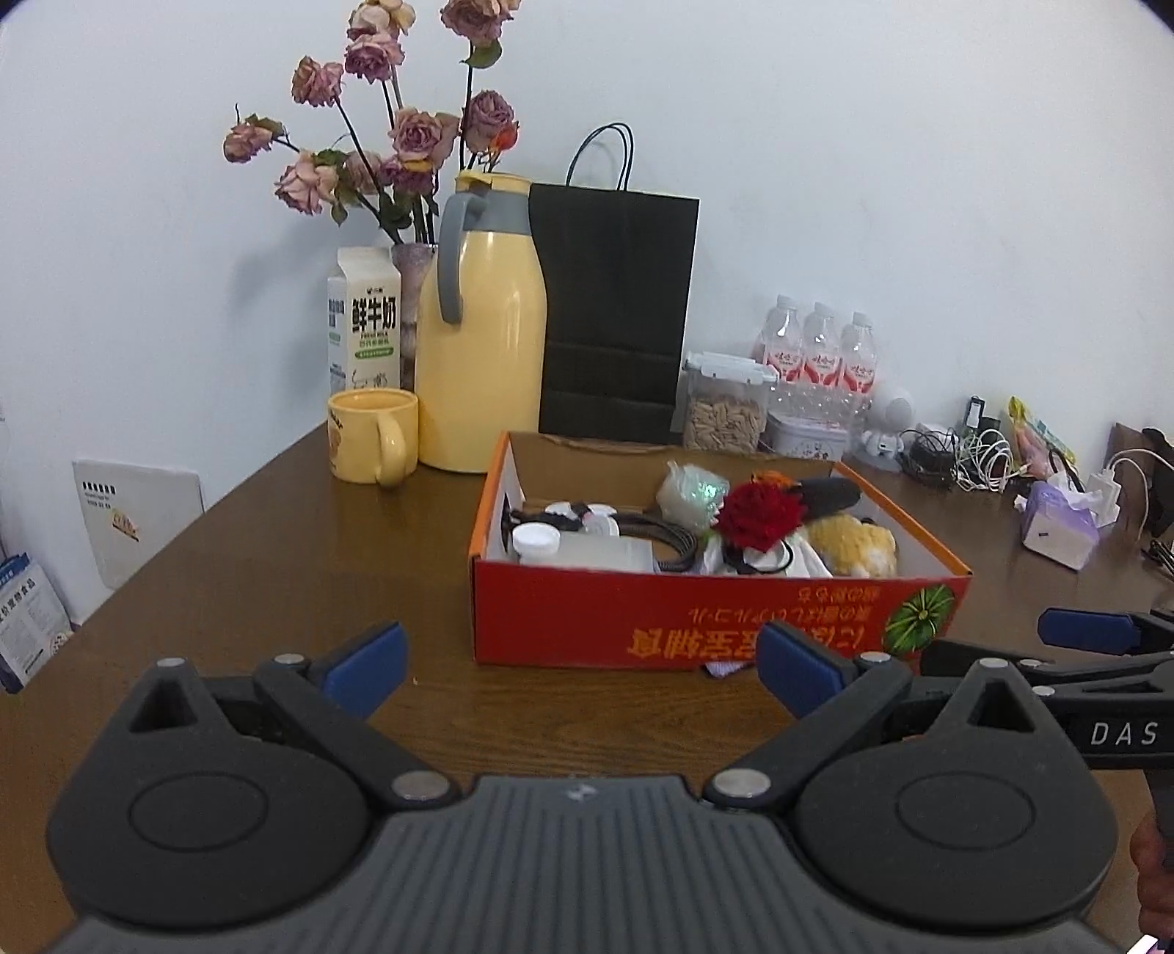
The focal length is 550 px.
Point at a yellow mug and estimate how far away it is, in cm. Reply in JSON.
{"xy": [373, 425], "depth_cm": 48.8}
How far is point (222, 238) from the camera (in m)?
0.686
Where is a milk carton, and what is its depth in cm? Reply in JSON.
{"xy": [365, 282], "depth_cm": 56.0}
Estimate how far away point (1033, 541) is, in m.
0.510
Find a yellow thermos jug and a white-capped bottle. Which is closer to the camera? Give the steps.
Yellow thermos jug: at (483, 296), depth ~ 49.8 cm
White-capped bottle: at (780, 339), depth ~ 73.2 cm
Comparison: 49.8 < 73.2
Closer to the camera: yellow thermos jug
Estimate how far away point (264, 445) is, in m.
0.819
